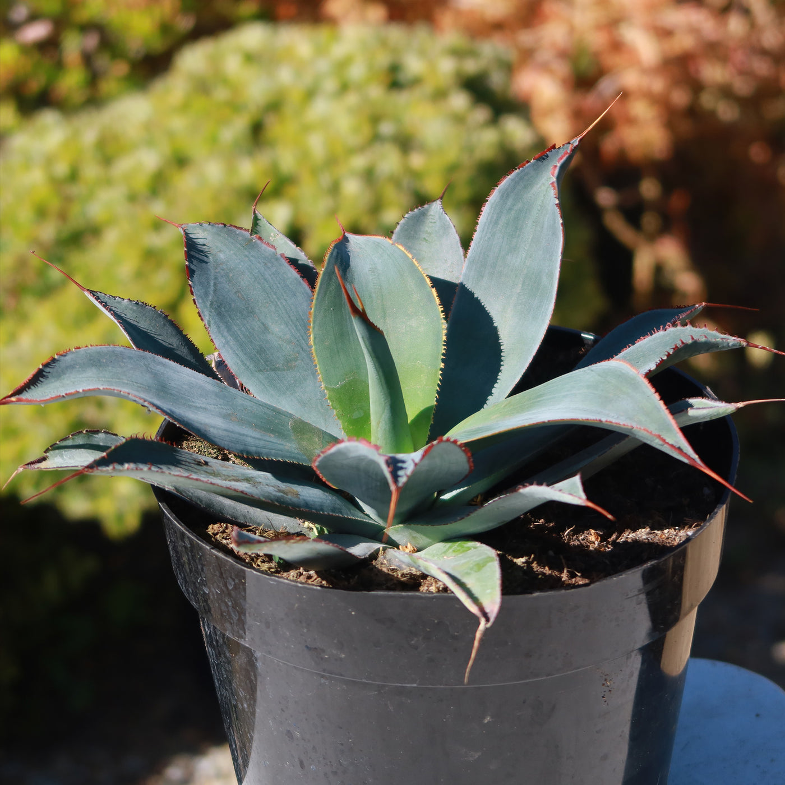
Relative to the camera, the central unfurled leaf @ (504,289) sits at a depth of 545 mm.
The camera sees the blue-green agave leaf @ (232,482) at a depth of 473 mm.
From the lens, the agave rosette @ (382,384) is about 503 mm away.
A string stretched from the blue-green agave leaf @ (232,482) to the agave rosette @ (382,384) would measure 72 mm.
